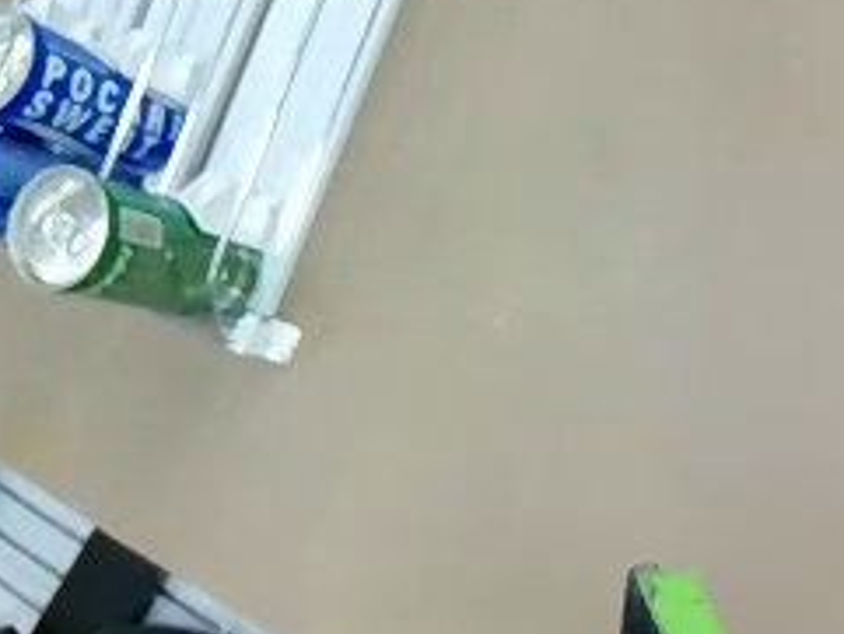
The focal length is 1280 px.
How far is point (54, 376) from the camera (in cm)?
68.3
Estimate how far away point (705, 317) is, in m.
0.531
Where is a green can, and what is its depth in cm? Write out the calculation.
Location: (99, 239)
Endpoints: (120, 299), (147, 193)
Apparent size = sqrt((147 - 120)**2 + (299 - 193)**2) = 109 px
Real size ~ 4.6 cm
Distance from the camera = focal length * real size / apparent size = 1280 * 4.6 / 109 = 54.0 cm
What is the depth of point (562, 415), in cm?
55.3
